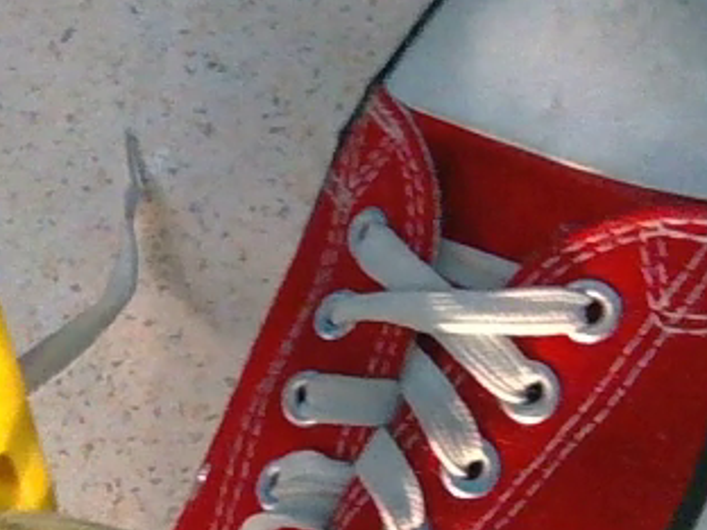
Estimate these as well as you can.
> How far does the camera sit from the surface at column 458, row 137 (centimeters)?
15.6
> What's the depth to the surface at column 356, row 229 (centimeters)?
16.4
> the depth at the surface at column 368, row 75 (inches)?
8.7
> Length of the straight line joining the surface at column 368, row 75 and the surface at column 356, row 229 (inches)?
2.7
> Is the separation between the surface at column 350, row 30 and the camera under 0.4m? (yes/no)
yes
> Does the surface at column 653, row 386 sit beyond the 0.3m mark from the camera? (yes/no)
no
